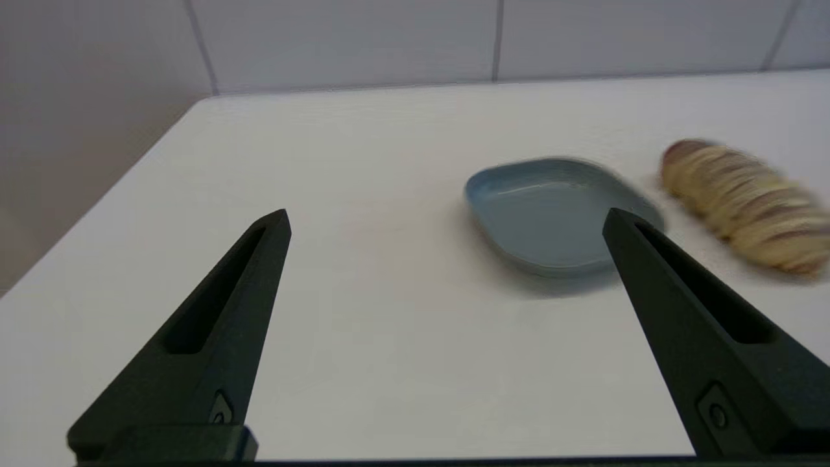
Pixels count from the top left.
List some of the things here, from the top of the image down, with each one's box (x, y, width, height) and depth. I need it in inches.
striped bread loaf: [661, 139, 169, 136], 11.1 in
blue-gray plastic tray: [465, 158, 199, 118], 13.5 in

